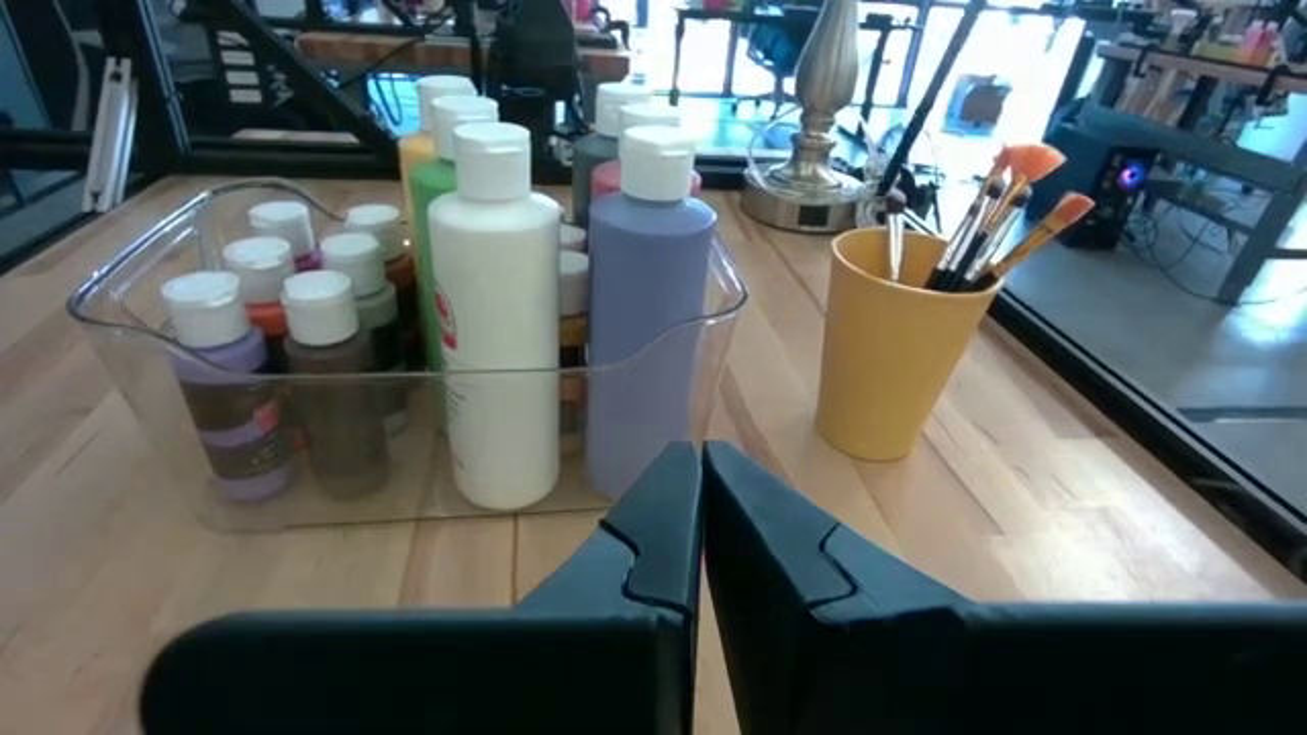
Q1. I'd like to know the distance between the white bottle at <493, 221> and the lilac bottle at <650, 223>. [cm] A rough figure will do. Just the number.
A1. 6

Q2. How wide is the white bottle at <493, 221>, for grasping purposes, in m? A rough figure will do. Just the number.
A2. 0.04

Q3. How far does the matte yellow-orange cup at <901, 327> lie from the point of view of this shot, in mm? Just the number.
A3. 302

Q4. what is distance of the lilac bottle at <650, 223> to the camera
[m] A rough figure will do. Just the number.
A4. 0.24

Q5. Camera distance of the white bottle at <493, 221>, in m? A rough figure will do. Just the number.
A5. 0.23

